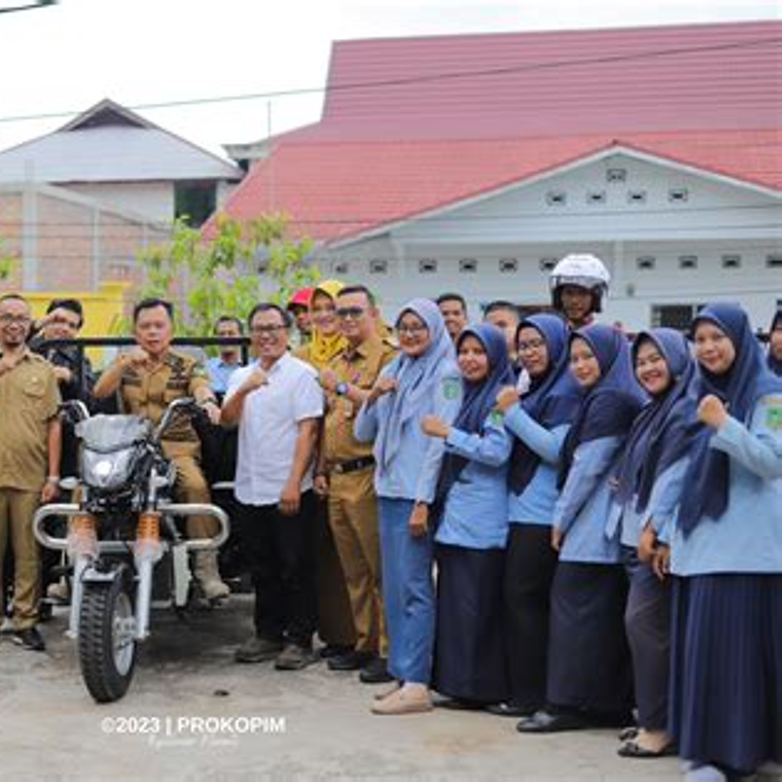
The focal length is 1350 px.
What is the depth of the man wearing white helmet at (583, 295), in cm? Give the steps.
Edges: (577, 253), (577, 328)
Physical size ≈ 31.9 cm
Size in pixels = 328 − 253 = 75 px
Distance from the camera = focal length × physical size ÷ size in pixels = 1350 × 31.9 ÷ 75 = 574.2 cm
